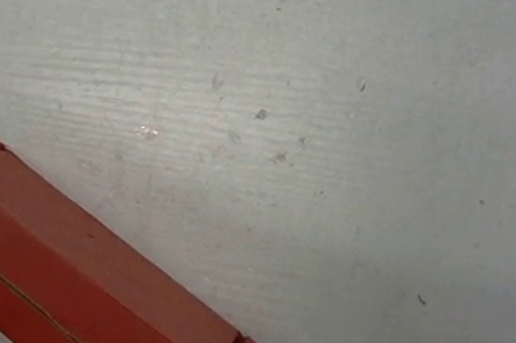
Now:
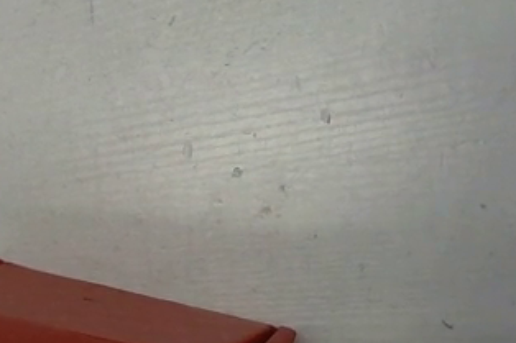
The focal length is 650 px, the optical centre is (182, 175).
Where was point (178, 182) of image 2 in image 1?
[199, 109]
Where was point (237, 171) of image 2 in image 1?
[262, 113]
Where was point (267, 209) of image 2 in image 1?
[281, 156]
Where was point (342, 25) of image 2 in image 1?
[399, 3]
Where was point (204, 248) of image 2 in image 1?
[209, 179]
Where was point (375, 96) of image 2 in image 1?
[412, 77]
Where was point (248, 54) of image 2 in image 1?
[302, 5]
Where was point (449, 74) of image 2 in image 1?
[483, 76]
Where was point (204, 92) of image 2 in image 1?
[249, 29]
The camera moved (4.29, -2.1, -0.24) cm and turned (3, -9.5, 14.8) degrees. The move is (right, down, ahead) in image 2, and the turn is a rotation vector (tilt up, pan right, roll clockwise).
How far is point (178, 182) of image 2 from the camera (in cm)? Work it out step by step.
Match in image 1: (199, 109)
Lens distortion: small
Without the rotation = (199, 109) rotated by (-3, 9.5, -14.8) degrees = (293, 126)
Shift in x = 293 − 178 = 115 px
Pixels from centre = 293 − 182 = 111 px
Depth = (focal length × move right − pixels from centre × move ahead) ÷ shift = (650 × 4.29 − 111 × (-0.24)) ÷ 115 = (2788.5 − (-26.64)) ÷ 115 = 2815.14 ÷ 115 = 24.5 cm
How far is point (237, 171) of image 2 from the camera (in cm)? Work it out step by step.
Match in image 1: (262, 113)
Lens distortion: small
Without the rotation = (262, 113) rotated by (-3, 9.5, -14.8) degrees = (358, 112)
Shift in x = 358 − 237 = 121 px
Pixels from centre = 358 − 182 = 176 px
Depth = (focal length × move right − pixels from centre × move ahead) ÷ shift = (650 × 4.29 − 176 × (-0.24)) ÷ 121 = (2788.5 − (-42.24)) ÷ 121 = 2830.74 ÷ 121 = 23.4 cm
